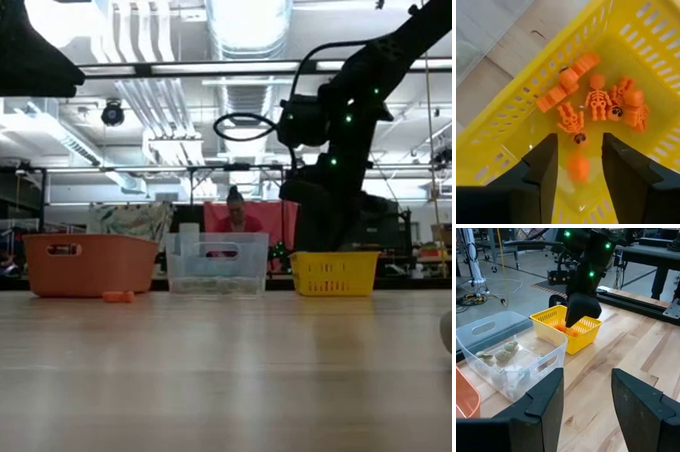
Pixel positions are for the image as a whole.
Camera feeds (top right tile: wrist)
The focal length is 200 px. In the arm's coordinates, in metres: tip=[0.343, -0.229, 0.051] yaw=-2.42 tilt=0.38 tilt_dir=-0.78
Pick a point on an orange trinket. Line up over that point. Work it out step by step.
Orange trinket: pixel (578, 167)
Spot straight below the gripper: (581, 137)
Gap right in the image ~ -0.001 m
Gap up in the image ~ -0.023 m
Image right, in the arm's axes = (cos(yaw), sin(yaw)) = (cos(-2.42), sin(-2.42)) = (-0.751, -0.661)
Image up, in the arm's axes = (-sin(yaw), cos(yaw)) = (0.661, -0.751)
Move = gap right * image right + gap up * image up = -0.001 * (-0.751, -0.661) + (-0.023) * (0.661, -0.751) = (-0.014, 0.018) m
Goal = tip + move = (0.343, -0.229) + (-0.014, 0.018) = (0.329, -0.211) m
Length of the move = sqrt((-0.014)**2 + 0.018**2) = 0.023 m
Already lined up (within 0.02 m)? 0.023 >= 0.02, so no
